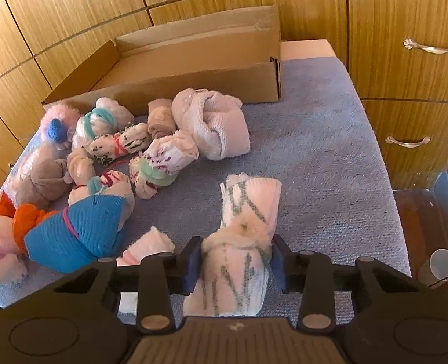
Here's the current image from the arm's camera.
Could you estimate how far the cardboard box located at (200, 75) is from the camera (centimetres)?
25.4

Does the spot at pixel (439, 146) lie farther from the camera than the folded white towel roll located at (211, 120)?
yes

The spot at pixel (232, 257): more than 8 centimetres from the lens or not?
yes

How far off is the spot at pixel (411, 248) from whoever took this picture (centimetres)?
58.7

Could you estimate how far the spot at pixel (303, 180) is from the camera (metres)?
0.205

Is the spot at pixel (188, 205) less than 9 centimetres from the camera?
no

